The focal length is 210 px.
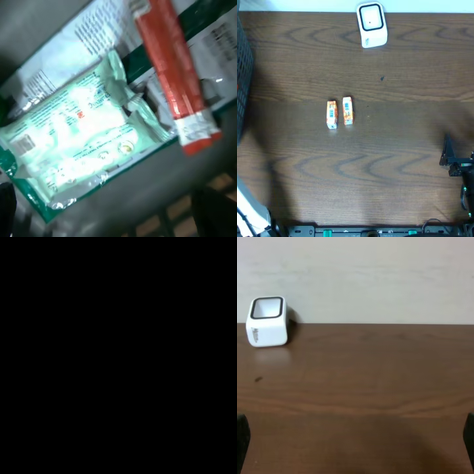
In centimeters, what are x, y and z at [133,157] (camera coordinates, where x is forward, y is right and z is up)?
(19.3, 1.3, -3.5)

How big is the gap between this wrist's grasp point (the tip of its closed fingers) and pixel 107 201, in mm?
134

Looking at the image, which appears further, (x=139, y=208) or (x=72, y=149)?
(x=139, y=208)

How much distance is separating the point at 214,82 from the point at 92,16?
0.110 metres

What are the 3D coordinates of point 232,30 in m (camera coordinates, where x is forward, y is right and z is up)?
(0.164, 0.084, 0.066)

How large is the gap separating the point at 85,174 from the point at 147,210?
0.250 ft

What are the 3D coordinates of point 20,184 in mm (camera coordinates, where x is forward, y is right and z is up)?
(212, -102, -68)

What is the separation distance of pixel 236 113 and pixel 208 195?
12.5 centimetres

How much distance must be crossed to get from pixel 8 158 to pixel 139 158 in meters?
0.129

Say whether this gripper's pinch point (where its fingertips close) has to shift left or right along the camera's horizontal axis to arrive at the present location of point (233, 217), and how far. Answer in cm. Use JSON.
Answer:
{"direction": "right", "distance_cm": 4.4}

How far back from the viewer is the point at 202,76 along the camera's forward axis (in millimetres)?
174

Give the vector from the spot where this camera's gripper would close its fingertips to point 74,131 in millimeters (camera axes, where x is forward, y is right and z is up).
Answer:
(77, -28, 23)

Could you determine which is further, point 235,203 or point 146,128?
point 146,128

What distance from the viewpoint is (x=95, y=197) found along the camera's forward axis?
217mm

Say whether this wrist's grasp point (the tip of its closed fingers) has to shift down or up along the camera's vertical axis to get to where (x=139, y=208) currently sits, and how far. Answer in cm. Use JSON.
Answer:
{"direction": "down", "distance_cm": 5.6}

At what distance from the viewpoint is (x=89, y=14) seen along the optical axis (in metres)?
0.167

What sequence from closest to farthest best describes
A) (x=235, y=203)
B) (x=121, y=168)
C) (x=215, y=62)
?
(x=235, y=203)
(x=215, y=62)
(x=121, y=168)

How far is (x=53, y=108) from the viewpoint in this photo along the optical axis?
169 millimetres

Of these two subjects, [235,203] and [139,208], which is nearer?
[235,203]

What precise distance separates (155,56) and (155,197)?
0.131 m

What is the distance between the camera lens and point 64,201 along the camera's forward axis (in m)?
0.207

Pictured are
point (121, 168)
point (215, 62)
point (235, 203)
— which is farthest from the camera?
point (121, 168)

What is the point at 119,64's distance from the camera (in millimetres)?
163

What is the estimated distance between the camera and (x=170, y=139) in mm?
191

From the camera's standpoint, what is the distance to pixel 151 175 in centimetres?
20.6

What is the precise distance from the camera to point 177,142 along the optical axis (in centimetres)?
19.4

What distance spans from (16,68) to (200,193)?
0.574 ft
